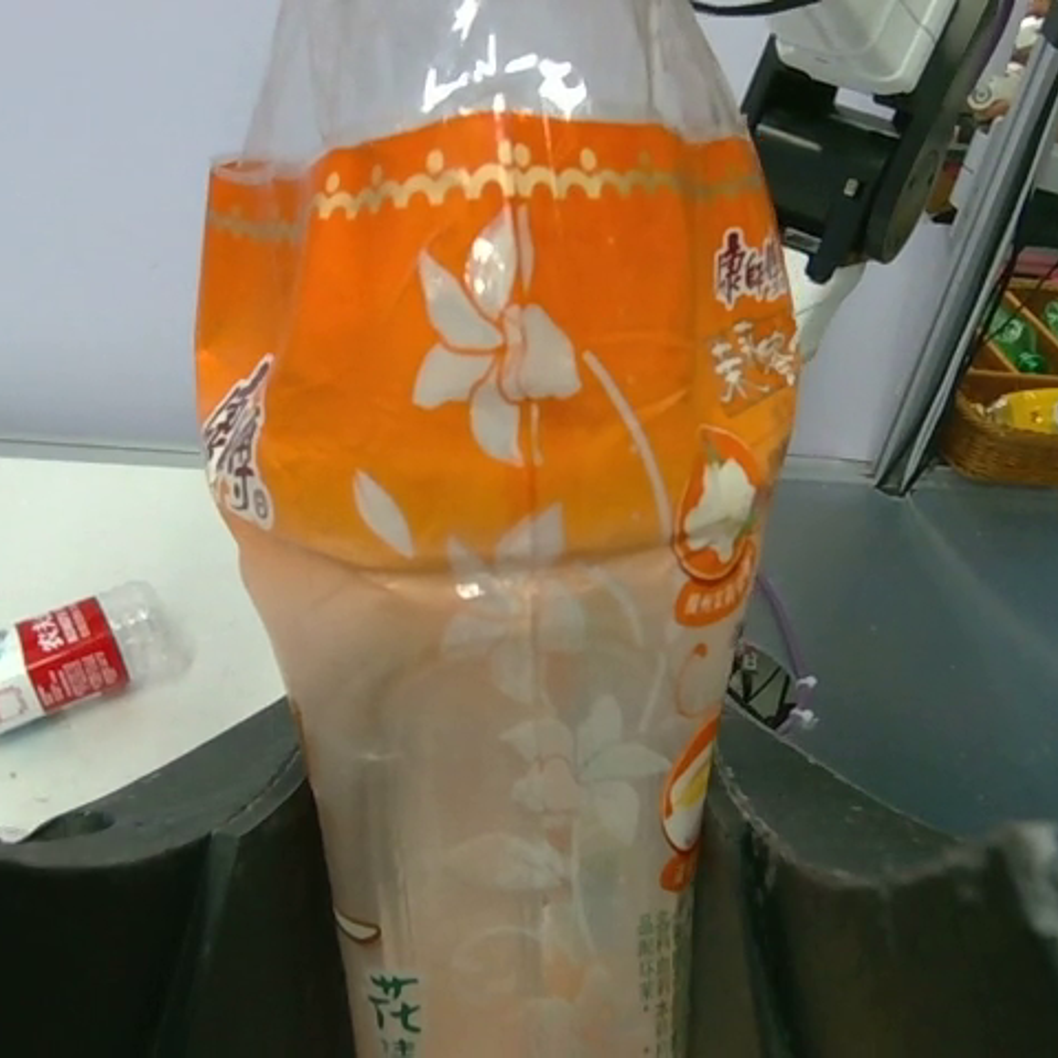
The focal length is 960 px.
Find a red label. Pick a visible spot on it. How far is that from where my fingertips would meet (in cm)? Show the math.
Where the fingertips would meet: pixel (528, 649), depth ≈ 14.9 cm
Red label: pixel (69, 649), depth ≈ 59.7 cm
Ahead = object depth - fingertip depth = 59.7 - 14.9 = 44.8 cm
Right of the fingertips ≈ -30.5 cm
Down from the fingertips ≈ 5.1 cm
Distance = √(ahead² + right² + down²) = √(44.8² + (-30.5)² + 5.1²) = 54.4 cm
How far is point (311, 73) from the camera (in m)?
0.07
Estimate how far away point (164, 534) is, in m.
0.76
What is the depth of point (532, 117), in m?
0.06
